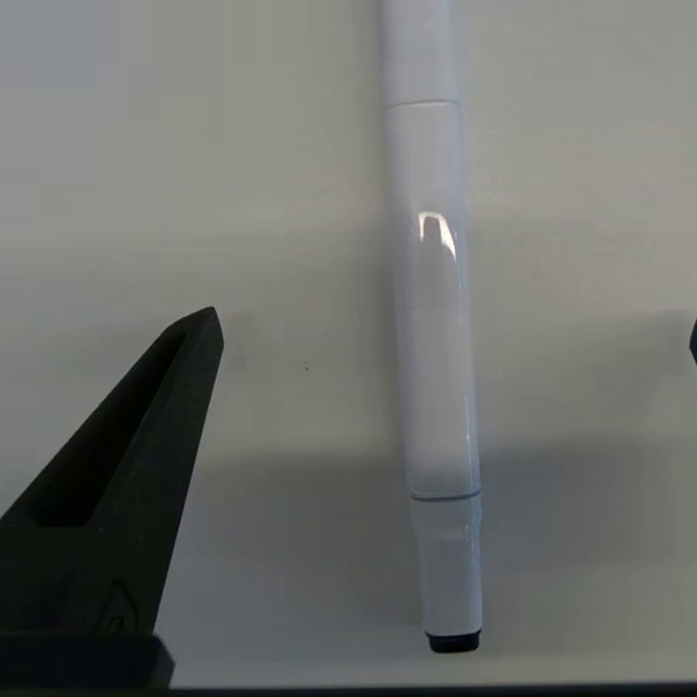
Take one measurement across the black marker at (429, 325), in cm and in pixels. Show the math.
Physical size ≈ 1.7 cm
Opposite edges: (395, 327), (470, 323)
Apparent size = √((470 - 395)² + (327 - 323)²) = 75 px
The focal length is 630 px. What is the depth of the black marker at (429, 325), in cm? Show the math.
Depth = focal length × physical size / apparent size = 630 × 1.7 / 75 = 14.3 cm
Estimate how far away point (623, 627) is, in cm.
15.3
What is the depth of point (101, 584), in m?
0.07
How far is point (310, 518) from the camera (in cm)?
15.3
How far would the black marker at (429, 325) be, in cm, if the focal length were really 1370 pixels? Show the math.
Depth = focal length × physical size / apparent size = 1370 × 1.7 / 75 = 31.1 cm
